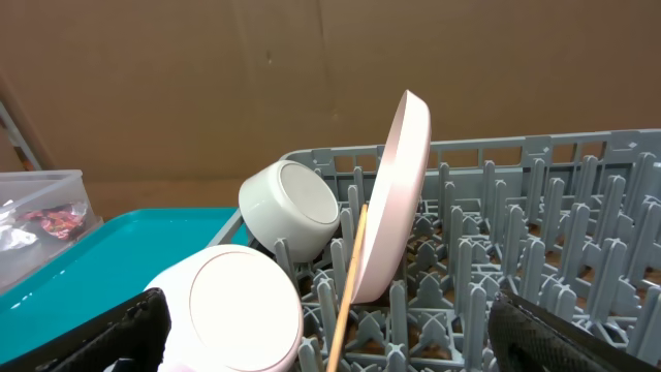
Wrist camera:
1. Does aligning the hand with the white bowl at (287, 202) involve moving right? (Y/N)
N
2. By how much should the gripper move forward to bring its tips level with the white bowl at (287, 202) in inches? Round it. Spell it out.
nine inches
